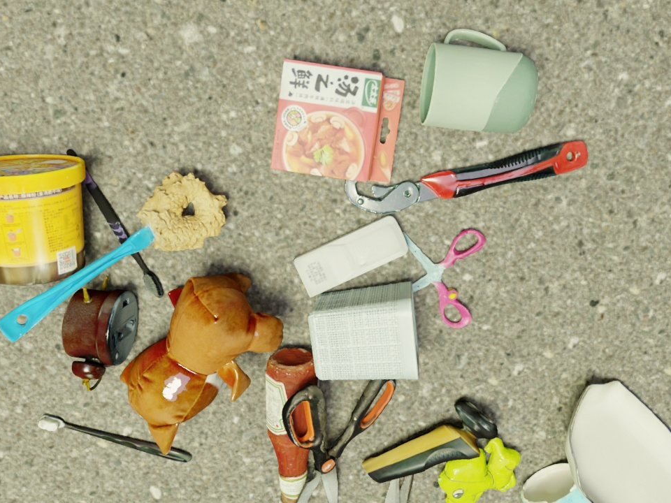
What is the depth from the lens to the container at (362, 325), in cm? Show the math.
Edges: (309, 330), (416, 330)
Physical size parallel to the image plane: about 11.7 cm
Size in the image = 416 - 309 = 107 px
Focal length: about 640 px
Distance from the camera = focal length * physical size / size in the image = 640 * 11.7 / 107 = 70.0 cm
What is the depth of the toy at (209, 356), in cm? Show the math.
Edges: (144, 419), (279, 318)
Physical size parallel to the image plane: about 18.3 cm
Size in the image = sqrt((279 - 144)^2 + (419 - 318)^2) = 169 px
Distance from the camera = focal length * physical size / size in the image = 640 * 18.3 / 169 = 69.3 cm
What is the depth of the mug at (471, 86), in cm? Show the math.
Edges: (421, 80), (538, 80)
Physical size parallel to the image plane: about 12.1 cm
Size in the image = 538 - 421 = 117 px
Distance from the camera = focal length * physical size / size in the image = 640 * 12.1 / 117 = 66.2 cm
